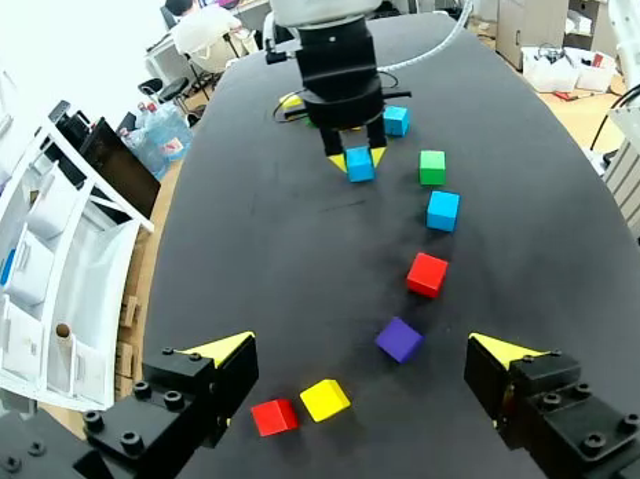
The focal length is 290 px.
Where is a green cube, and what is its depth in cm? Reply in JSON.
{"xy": [431, 157], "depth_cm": 33.3}
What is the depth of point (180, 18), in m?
1.347
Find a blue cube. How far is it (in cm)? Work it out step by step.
Location: (443, 208)
Opposite edges: (439, 228), (445, 193)
Size in pixels = sqrt((445 - 439)**2 + (228 - 193)**2) = 36 px
True size ~ 3.9 cm
Distance = focal length * true size / size in pixels = 290 * 3.9 / 36 = 31.4 cm
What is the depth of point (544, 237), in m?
0.285
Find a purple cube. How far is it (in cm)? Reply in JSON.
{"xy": [397, 339], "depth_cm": 23.6}
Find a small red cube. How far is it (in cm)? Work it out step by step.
Location: (427, 270)
Opposite edges: (419, 293), (433, 257)
Size in pixels = sqrt((433 - 419)**2 + (293 - 257)**2) = 39 px
True size ~ 3.6 cm
Distance = focal length * true size / size in pixels = 290 * 3.6 / 39 = 26.8 cm
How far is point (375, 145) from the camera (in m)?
0.337
